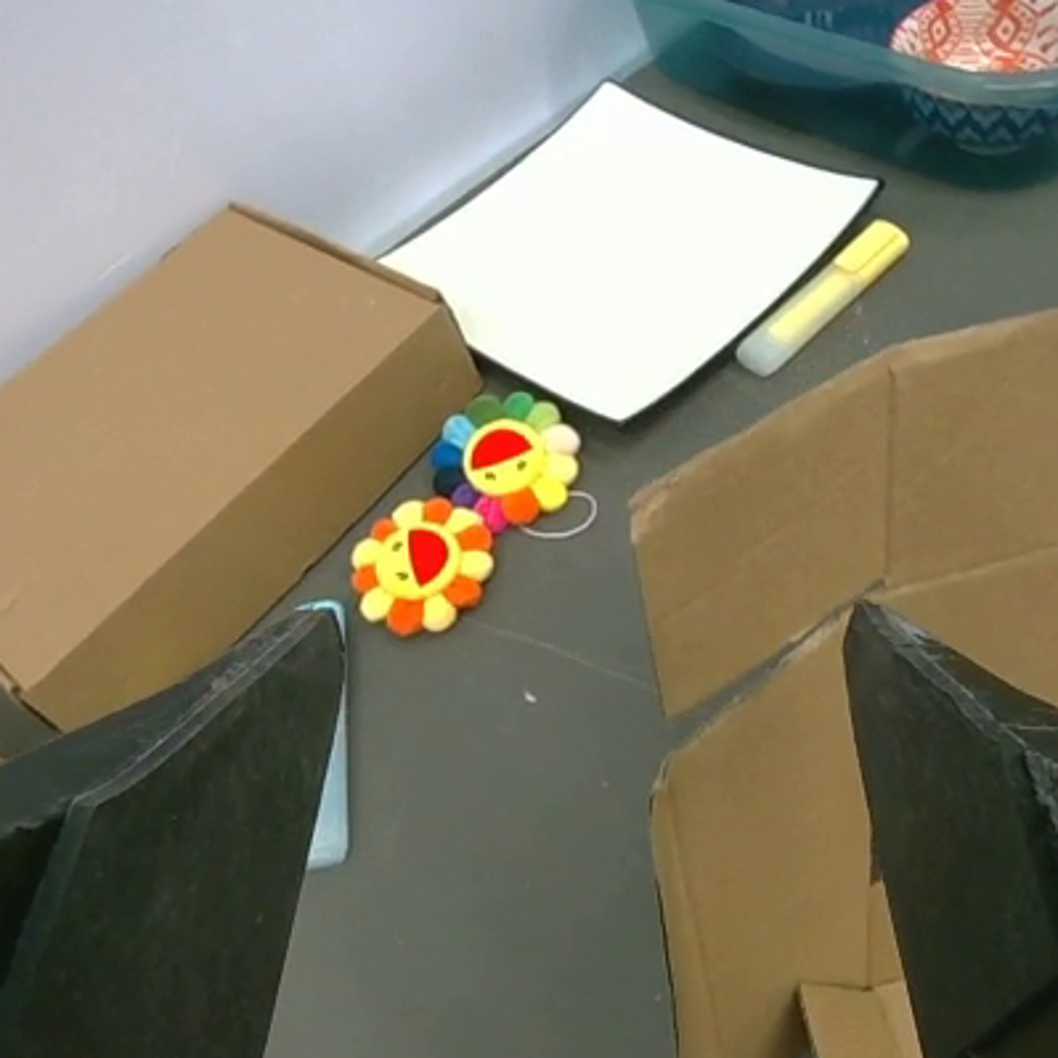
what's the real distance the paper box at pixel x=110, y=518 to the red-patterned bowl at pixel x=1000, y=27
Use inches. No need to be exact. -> 22 inches
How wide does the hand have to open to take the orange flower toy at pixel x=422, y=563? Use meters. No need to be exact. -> 0.06 meters
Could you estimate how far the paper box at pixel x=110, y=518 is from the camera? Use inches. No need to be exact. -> 18 inches
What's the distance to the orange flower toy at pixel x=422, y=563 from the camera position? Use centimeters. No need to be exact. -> 47 centimeters
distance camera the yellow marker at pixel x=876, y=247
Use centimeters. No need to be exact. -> 54 centimeters
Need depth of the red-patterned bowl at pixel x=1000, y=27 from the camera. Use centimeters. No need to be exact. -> 59 centimeters
